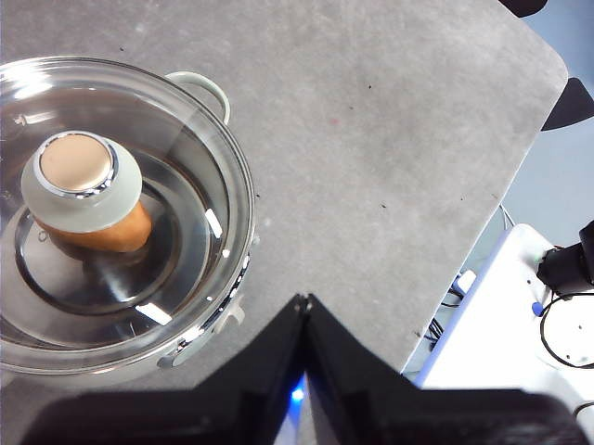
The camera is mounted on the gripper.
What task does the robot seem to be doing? Picking or placing an object at a pot
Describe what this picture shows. A dark gripper is over a grey tabletop beside a shiny round metal pot holding a rounded orange and pale grey object, with white equipment and black cables at the right.
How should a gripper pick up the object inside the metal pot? Come down from above and close gently around its rounded sides, keeping clear of the pot's rim.
Identify whichever of the spot at (187, 185) and the point at (316, 202) lies farther from the camera. the point at (316, 202)
Along the viewing direction, how far away is the spot at (103, 233)? 11.6 inches
